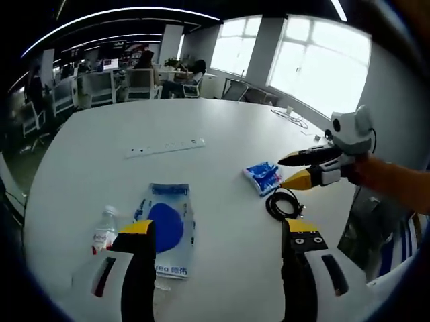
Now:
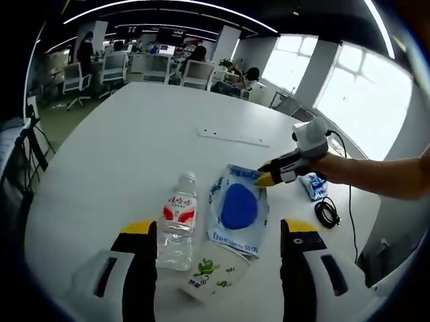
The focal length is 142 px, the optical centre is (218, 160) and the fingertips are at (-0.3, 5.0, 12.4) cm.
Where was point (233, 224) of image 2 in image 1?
[157, 248]
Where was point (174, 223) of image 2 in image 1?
[98, 257]
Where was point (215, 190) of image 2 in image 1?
[138, 215]
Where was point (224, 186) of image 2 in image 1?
[146, 209]
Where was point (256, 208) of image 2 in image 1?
[181, 225]
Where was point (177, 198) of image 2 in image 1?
[97, 235]
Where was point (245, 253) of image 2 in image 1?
[172, 277]
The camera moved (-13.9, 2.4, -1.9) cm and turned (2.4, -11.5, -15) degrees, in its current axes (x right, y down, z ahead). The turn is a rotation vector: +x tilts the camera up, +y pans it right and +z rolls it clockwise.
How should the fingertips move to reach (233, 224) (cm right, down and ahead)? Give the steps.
In image 1: (157, 248)
Lens distortion: too large to triangulate
Depth by eye ~ 24.3 cm
Right of the camera ~ 2.7 cm
Down from the camera ~ 12.0 cm
Offset = (right, down, depth) - fingertips = (2.7, 12.0, 24.3) - (-0.3, 5.0, 12.4) = (3.0, 7.0, 11.9) cm
If I closed now, would that point be between the fingertips? no
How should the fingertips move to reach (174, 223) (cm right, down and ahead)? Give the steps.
In image 1: (98, 257)
Lens distortion: too large to triangulate
Depth by eye ~ 17.1 cm
Right of the camera ~ -6.0 cm
Down from the camera ~ 8.6 cm
Offset = (right, down, depth) - fingertips = (-6.0, 8.6, 17.1) - (-0.3, 5.0, 12.4) = (-5.7, 3.6, 4.7) cm
If I closed now, would that point be between the fingertips? no
